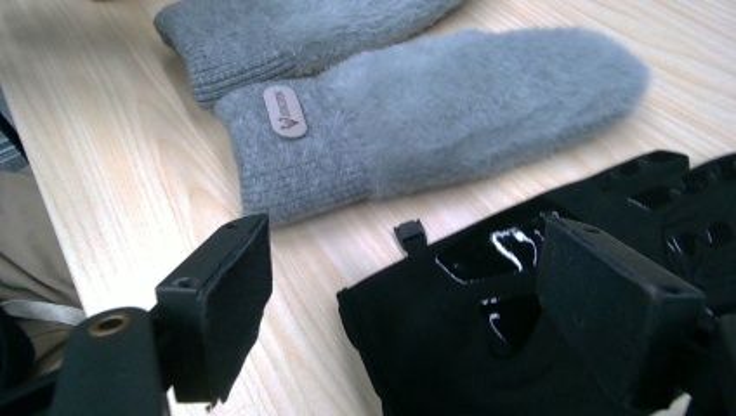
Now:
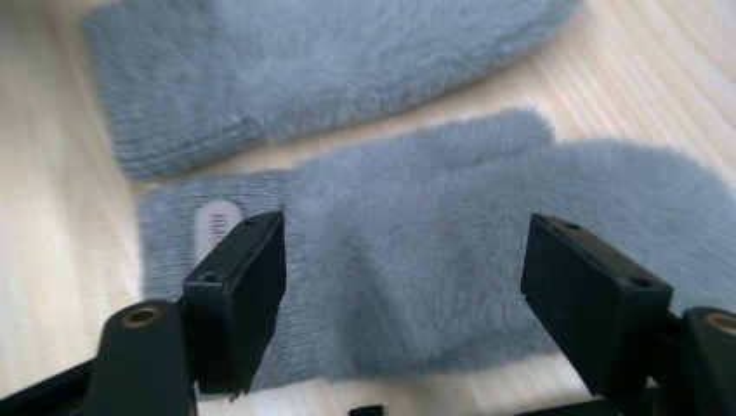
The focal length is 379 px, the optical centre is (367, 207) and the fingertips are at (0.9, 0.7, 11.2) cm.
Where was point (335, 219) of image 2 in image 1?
[360, 87]
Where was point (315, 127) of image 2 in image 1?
[330, 55]
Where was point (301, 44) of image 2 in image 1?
[313, 4]
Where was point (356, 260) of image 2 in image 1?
[378, 104]
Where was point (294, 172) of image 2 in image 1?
[323, 75]
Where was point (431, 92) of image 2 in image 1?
[405, 27]
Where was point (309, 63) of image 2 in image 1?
[321, 13]
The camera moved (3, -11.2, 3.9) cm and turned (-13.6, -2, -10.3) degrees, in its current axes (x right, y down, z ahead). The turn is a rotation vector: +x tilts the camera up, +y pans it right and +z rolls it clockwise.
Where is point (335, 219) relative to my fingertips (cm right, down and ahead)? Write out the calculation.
In image 1: (360, 87)
Lens distortion: small
With the camera's turn undone = (360, 87) rotated by (13.6, 2, 10.3) degrees = (406, -20)
Parallax in y = -20 - 219 = -239 px
Pixels from centre = -20 - 207 = -227 px
Depth = (focal length * move down - pixels from centre * move ahead) / parallax = (379 * (-11.2) - (-227) * 3.9) / (-239) = (-4244.8 - (-885.3)) / (-239) = -3359.5 / (-239) = 14.1 cm
Right of the camera = (x - centre x) * depth / focal length = (335 - 367) * 14.1 / 379 = -1.2 cm
Down from the camera = (y - centre y) * depth / focal length = (219 - 207) * 14.1 / 379 = 0.4 cm
From the fingertips = (right, down, depth) - fingertips = (-1.2, 0.4, 14.1) - (0.9, 0.7, 11.2) = (-2.1, -0.3, 2.9) cm
Would closing now pinch that exact spot? no
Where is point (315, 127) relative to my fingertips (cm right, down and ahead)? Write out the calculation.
In image 1: (330, 55)
Lens distortion: small
With the camera's turn undone = (330, 55) rotated by (13.6, 2, 10.3) degrees = (379, -66)
Parallax in y = -66 - 127 = -193 px
Pixels from centre = -66 - 207 = -273 px
Depth = (focal length * move down - pixels from centre * move ahead) / parallax = (379 * (-11.2) - (-273) * 3.9) / (-193) = (-4244.8 - (-1064.7)) / (-193) = -3180.1 / (-193) = 16.5 cm
Right of the camera = (x - centre x) * depth / focal length = (315 - 367) * 16.5 / 379 = -2.3 cm
Down from the camera = (y - centre y) * depth / focal length = (127 - 207) * 16.5 / 379 = -3.5 cm
From the fingertips = (right, down, depth) - fingertips = (-2.3, -3.5, 16.5) - (0.9, 0.7, 11.2) = (-3.2, -4.2, 5.3) cm
Would closing now pinch that exact spot? no
